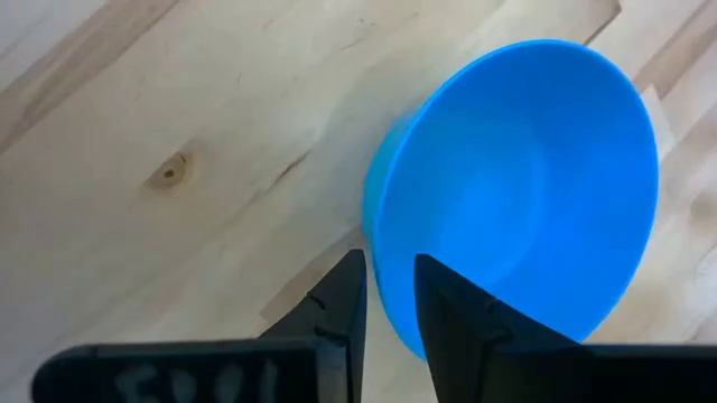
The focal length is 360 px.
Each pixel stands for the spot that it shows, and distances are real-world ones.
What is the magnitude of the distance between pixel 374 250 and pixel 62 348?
0.380 ft

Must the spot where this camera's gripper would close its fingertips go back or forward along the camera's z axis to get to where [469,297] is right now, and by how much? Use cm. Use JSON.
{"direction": "back", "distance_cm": 3.4}

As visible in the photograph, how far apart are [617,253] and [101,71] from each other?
0.665ft

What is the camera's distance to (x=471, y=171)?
0.524 ft

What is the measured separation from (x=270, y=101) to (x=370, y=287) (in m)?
0.088

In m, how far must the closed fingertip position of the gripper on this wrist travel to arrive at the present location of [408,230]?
0.047

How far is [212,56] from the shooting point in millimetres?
122

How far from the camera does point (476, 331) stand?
0.063 metres

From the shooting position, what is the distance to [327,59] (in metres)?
0.135

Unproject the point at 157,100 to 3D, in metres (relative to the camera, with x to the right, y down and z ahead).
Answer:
(-0.068, -0.035, 0.120)

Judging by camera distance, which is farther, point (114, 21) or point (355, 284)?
point (114, 21)

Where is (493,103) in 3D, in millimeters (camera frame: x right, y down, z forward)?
(54, -42, 149)

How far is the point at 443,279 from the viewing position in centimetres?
8.5

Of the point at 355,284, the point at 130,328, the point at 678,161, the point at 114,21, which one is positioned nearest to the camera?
the point at 355,284

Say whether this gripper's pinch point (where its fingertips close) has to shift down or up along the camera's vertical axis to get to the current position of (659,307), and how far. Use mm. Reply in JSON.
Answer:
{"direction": "down", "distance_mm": 48}

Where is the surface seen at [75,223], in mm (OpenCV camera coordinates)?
(-95, 6, 119)

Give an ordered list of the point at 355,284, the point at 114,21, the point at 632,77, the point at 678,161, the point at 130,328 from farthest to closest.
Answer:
the point at 678,161, the point at 632,77, the point at 130,328, the point at 114,21, the point at 355,284

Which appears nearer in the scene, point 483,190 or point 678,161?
point 483,190

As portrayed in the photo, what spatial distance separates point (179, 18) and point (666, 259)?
0.954ft

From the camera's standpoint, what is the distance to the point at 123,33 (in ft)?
0.370

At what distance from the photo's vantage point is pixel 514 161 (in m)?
0.165

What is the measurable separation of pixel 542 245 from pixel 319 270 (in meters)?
0.106

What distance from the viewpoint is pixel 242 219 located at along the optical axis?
0.449 feet

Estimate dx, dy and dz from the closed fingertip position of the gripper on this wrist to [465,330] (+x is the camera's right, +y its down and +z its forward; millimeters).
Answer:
(9, 4, -42)

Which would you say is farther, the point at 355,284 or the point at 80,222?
the point at 80,222

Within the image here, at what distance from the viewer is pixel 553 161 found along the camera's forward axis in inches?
6.45
